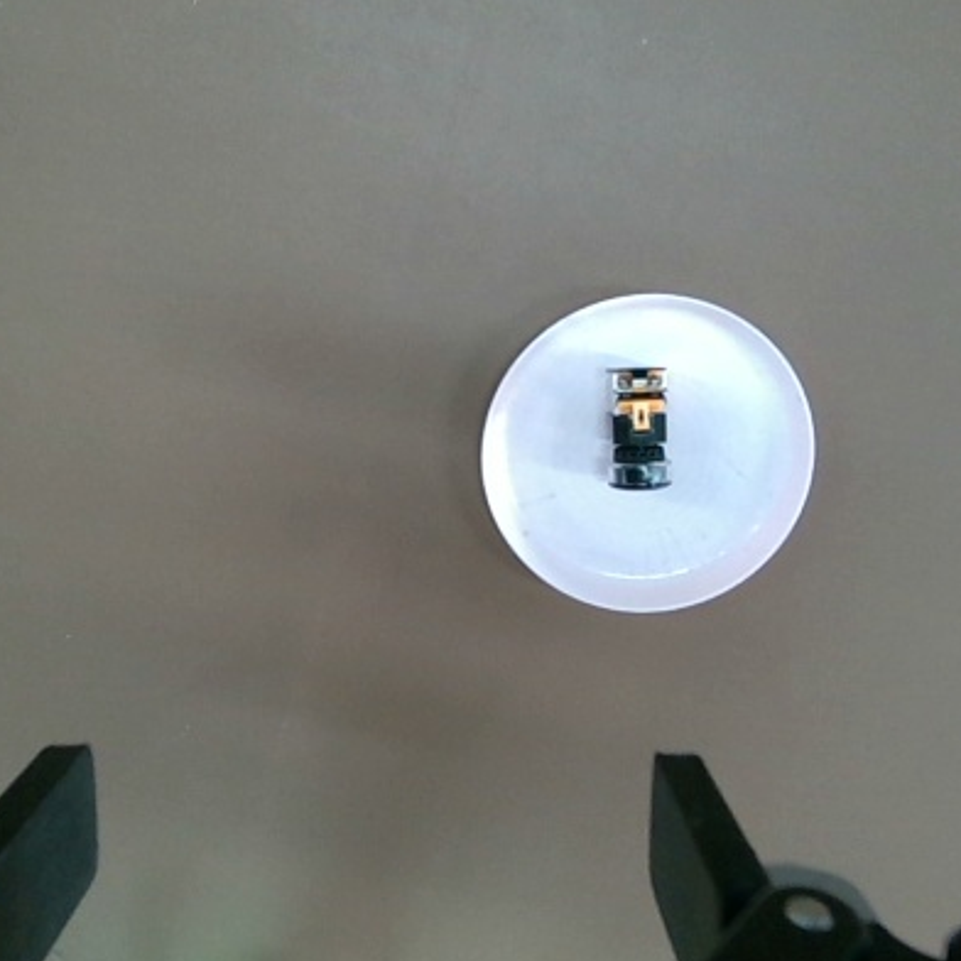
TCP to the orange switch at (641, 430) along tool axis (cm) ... 35.0
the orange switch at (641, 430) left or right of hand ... right
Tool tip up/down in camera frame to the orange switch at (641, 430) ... up
